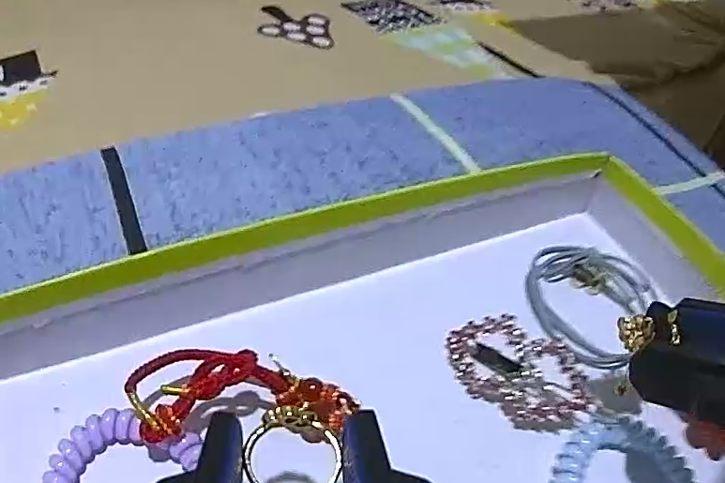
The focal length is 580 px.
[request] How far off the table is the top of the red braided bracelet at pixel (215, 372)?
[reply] ~23 mm
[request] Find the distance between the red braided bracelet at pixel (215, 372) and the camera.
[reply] ~152 mm
